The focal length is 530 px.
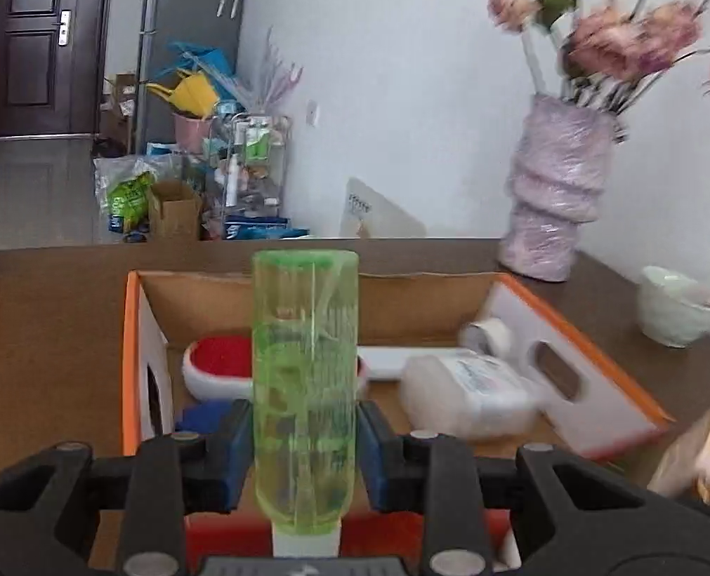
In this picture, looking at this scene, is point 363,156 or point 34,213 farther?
point 34,213

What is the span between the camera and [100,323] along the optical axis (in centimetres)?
40.7

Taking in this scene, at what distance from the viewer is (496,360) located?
392mm

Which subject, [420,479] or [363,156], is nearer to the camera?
[420,479]

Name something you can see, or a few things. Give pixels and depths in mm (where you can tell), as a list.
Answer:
- red-and-white case (215, 367): 345 mm
- red cardboard box (577, 377): 382 mm
- white packet (472, 395): 341 mm
- clear green bottle (305, 377)

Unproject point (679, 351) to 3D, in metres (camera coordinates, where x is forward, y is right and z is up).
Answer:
(0.565, 0.409, -0.079)

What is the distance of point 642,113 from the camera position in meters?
0.72

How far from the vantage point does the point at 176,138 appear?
2691 millimetres

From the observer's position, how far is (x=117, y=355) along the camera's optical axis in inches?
14.76

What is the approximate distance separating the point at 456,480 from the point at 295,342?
0.06 metres

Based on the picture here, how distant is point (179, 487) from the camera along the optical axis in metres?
0.08

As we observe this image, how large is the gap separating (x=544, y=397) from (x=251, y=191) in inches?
72.42

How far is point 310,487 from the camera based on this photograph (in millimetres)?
128

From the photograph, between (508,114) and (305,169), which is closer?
(508,114)

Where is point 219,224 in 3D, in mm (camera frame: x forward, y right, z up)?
(2067, -546, 257)

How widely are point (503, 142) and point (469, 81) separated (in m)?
0.19

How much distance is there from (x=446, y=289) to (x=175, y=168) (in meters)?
2.35

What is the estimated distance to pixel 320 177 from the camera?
1831mm
